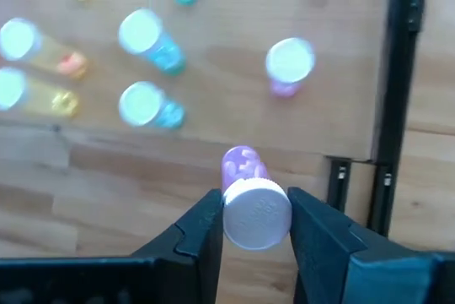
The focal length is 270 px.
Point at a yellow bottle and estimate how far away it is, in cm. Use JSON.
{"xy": [19, 93], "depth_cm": 18.6}
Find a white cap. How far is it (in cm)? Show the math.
Pixel: (257, 210)
Opposite edges: (257, 177), (257, 249)
Size in the image = 249 - 177 = 72 px
Real size ≈ 2.7 cm
Distance from the camera = focal length * real size / size in the image = 270 * 2.7 / 72 = 10.1 cm
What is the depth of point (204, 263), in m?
0.065
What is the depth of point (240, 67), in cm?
22.9
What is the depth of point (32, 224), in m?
0.416
